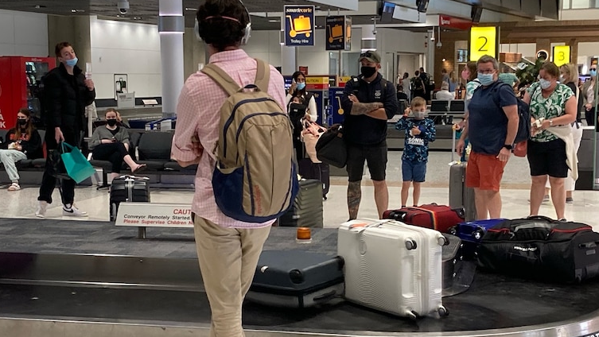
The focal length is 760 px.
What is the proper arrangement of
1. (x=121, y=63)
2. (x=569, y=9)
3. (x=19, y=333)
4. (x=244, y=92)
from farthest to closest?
(x=569, y=9) > (x=121, y=63) > (x=19, y=333) > (x=244, y=92)

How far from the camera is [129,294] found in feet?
15.0

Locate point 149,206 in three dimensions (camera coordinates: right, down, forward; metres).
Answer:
(-1.01, 0.25, 5.12)

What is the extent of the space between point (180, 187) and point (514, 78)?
4617 mm

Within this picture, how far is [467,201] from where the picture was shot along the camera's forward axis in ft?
22.6

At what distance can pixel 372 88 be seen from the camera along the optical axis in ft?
21.2

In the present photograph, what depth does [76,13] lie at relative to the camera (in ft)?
77.0

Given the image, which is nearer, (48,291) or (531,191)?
(48,291)

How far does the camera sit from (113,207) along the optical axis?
6760 millimetres

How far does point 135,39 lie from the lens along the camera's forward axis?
95.8 feet

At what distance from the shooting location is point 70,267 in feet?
16.0

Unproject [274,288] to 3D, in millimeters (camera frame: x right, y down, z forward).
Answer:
(-137, 645, 4111)

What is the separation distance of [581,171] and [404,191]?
361cm

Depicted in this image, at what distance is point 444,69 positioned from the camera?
1531 inches

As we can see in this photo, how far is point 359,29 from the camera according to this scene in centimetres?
3332

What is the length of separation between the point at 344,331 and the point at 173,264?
4.55 feet

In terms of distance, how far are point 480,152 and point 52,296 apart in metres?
3.34

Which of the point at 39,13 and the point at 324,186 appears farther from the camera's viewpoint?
the point at 39,13

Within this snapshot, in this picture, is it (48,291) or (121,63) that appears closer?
(48,291)

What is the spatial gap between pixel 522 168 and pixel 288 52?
39.2ft

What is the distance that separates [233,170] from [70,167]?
200 inches

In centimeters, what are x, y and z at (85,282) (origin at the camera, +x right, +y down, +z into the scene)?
(-135, 72, 484)

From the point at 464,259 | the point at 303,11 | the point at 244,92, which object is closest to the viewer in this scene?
the point at 244,92
